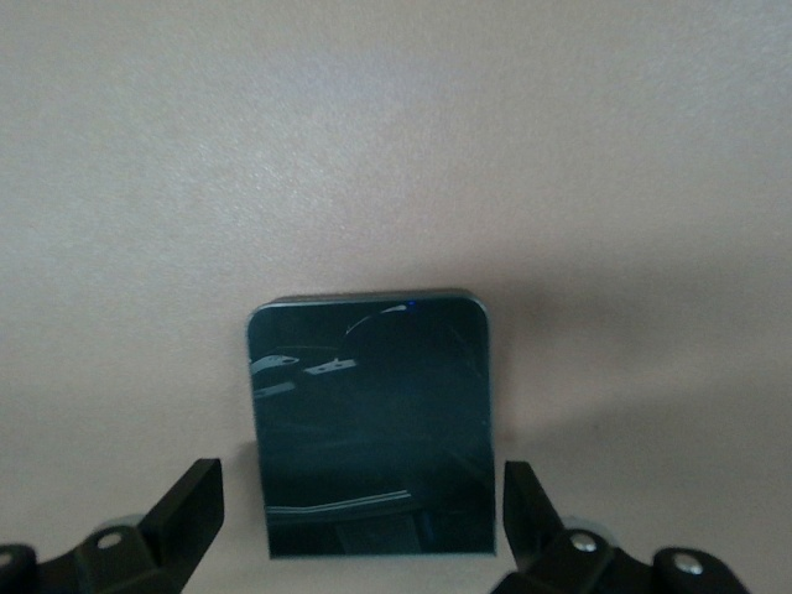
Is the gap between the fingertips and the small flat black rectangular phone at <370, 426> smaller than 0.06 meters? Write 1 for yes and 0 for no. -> 1
